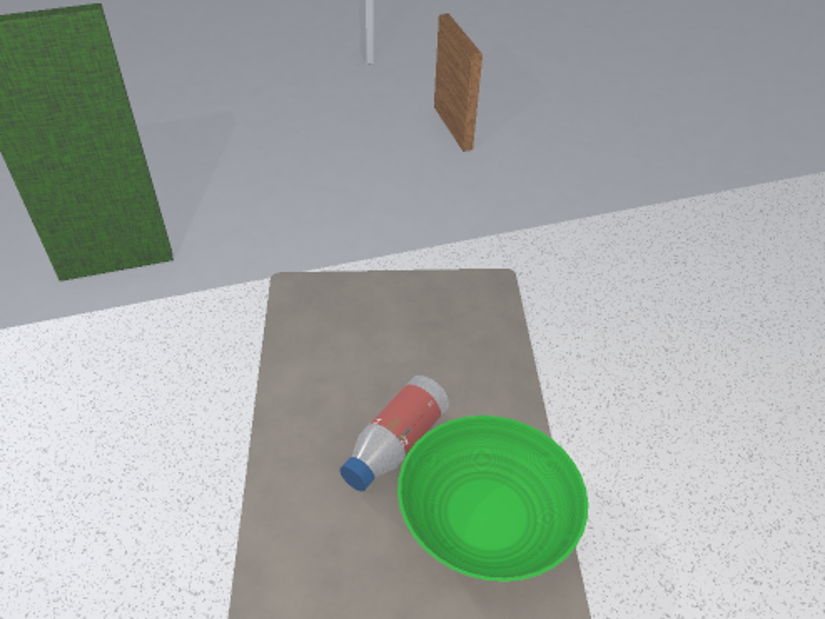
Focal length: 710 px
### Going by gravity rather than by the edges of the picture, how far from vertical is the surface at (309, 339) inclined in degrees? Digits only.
90

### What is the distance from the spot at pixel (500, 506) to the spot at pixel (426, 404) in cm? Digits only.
11

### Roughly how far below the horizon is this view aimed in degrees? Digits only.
45

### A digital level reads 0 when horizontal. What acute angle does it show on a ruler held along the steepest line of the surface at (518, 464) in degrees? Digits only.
40

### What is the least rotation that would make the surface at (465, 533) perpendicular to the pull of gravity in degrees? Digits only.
1

